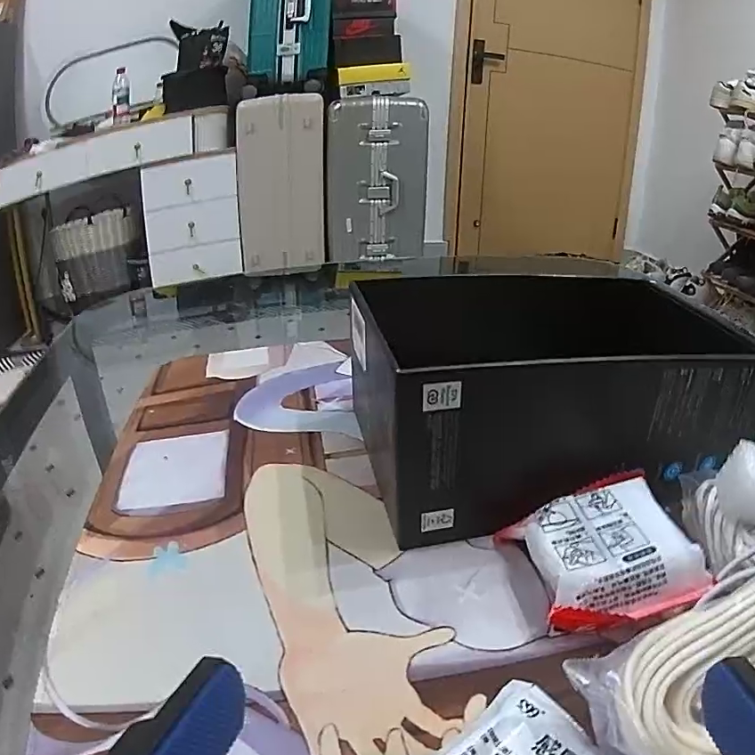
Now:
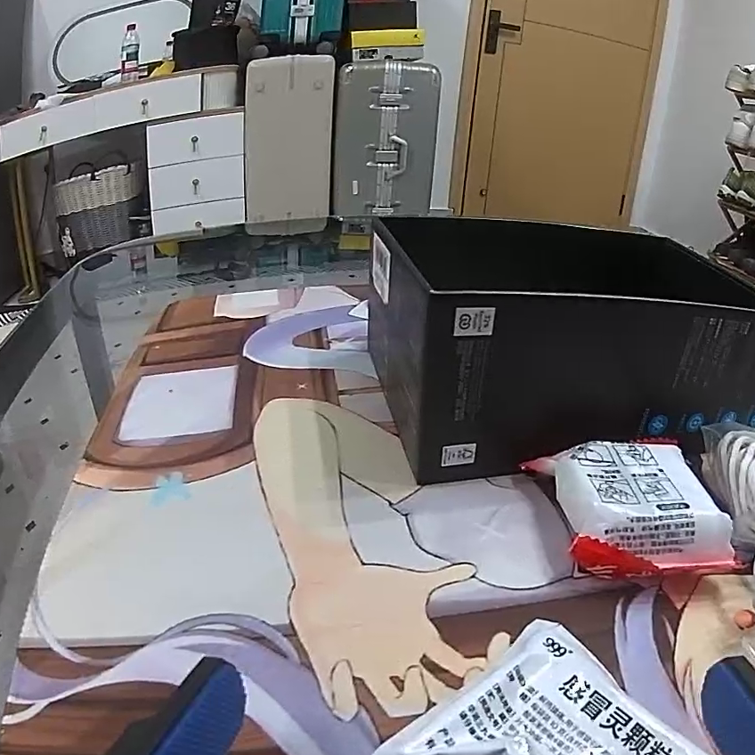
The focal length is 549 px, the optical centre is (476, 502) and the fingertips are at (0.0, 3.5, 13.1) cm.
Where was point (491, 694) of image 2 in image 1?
out of view
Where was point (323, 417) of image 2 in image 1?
[310, 482]
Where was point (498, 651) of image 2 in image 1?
[474, 712]
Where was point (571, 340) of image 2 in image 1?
[536, 405]
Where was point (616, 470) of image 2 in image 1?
[580, 528]
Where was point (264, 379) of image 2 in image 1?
[254, 444]
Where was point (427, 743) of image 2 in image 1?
out of view
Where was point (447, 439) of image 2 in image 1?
[425, 506]
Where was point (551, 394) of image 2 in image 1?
[522, 458]
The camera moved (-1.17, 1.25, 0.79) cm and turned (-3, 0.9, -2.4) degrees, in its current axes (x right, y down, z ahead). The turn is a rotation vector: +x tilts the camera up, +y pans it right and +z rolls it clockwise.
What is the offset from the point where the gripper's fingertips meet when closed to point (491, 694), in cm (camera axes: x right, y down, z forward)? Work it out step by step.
In image 1: out of view, so can't triangulate
Depth by eye ≈ 12.9 cm
Right of the camera ≈ 0.4 cm
Down from the camera ≈ 4.7 cm
Offset = (right, down, depth) − fingertips = (0.4, 4.7, 12.9) − (0.0, 3.5, 13.1) = (0.4, 1.2, -0.2) cm
Would the fingertips close on that exact spot? maybe
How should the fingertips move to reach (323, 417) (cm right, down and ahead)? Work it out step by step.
In image 1: (310, 482)
Lens distortion: too large to triangulate
Depth by eye ≈ 23.3 cm
Right of the camera ≈ -6.7 cm
Down from the camera ≈ -3.8 cm
Offset = (right, down, depth) − fingertips = (-6.7, -3.8, 23.3) − (0.0, 3.5, 13.1) = (-6.7, -7.3, 10.2) cm
Would the fingertips close on that exact spot? no
